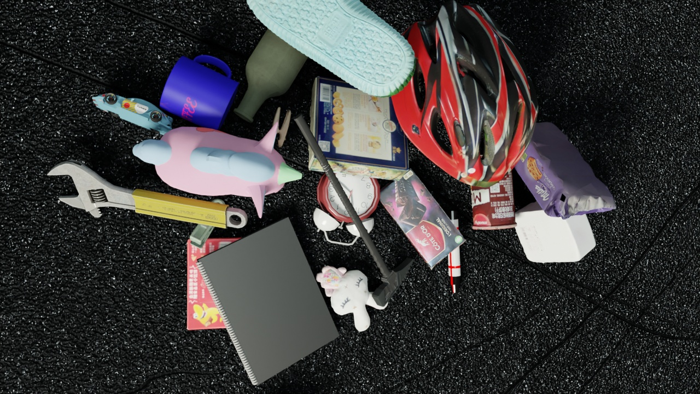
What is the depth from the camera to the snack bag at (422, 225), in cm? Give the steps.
Opposite edges: (392, 181), (448, 254)
True size parallel to the image plane ≈ 14.8 cm
Apparent size = sqrt((448 - 392)^2 + (254 - 181)^2) = 92 px
Focal length ≈ 500 px
Distance = focal length * true size / apparent size = 500 * 14.8 / 92 = 80.4 cm
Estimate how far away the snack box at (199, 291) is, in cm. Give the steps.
Opposite edges: (213, 238), (211, 329)
True size parallel to the image plane ≈ 13.5 cm
Apparent size = sqrt((213 - 211)^2 + (329 - 238)^2) = 91 px
Distance = focal length * true size / apparent size = 500 * 13.5 / 91 = 74.2 cm
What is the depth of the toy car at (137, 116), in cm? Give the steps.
Opposite edges: (92, 97), (172, 128)
True size parallel to the image plane ≈ 12.0 cm
Apparent size = sqrt((172 - 92)^2 + (128 - 97)^2) = 86 px
Distance = focal length * true size / apparent size = 500 * 12.0 / 86 = 69.8 cm
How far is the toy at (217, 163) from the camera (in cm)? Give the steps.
Opposite edges: (132, 148), (302, 176)
True size parallel to the image plane ≈ 23.0 cm
Apparent size = sqrt((302 - 132)^2 + (176 - 148)^2) = 172 px
Distance = focal length * true size / apparent size = 500 * 23.0 / 172 = 66.9 cm
